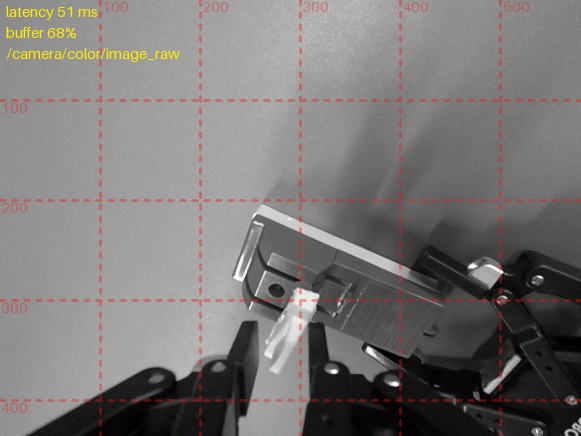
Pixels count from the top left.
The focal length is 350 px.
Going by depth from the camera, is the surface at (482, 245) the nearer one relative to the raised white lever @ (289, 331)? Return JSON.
{"result": false}
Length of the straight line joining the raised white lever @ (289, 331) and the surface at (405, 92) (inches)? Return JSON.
{"result_in": 5.2}
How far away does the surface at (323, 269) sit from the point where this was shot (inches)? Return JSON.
{"result_in": 7.2}
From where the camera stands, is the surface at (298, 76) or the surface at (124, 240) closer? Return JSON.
{"result": "surface at (298, 76)"}
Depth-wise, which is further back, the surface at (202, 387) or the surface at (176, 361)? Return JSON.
{"result": "surface at (176, 361)"}
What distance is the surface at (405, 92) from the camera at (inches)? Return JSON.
{"result_in": 7.2}
